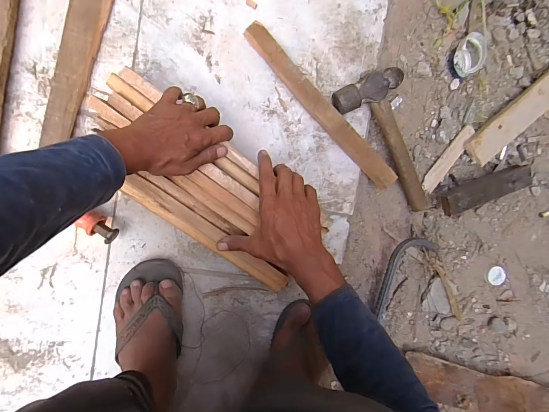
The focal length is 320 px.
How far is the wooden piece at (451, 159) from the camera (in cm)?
62.2
